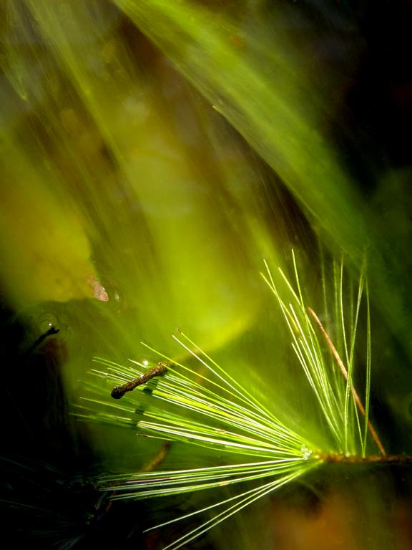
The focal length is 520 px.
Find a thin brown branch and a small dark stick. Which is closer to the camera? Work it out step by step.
Thin brown branch: pixel (345, 376), depth ≈ 21.0 cm
Small dark stick: pixel (139, 380), depth ≈ 18.8 cm
Compare the depths: 18.8 < 21.0
Answer: small dark stick
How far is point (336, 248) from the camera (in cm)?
23.1
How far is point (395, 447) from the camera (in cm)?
21.7
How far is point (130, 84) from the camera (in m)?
0.244
